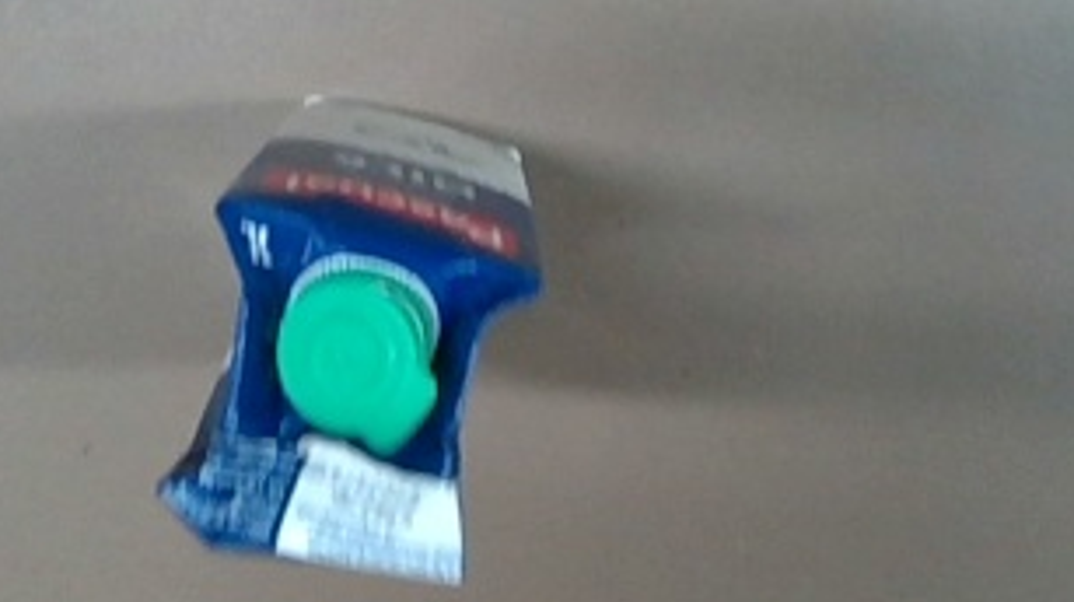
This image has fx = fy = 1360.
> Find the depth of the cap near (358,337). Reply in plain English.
Measured from the camera, the cap near (358,337) is 26.9 centimeters away.
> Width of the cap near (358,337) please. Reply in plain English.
The cap near (358,337) is roughly 3.2 centimeters across.
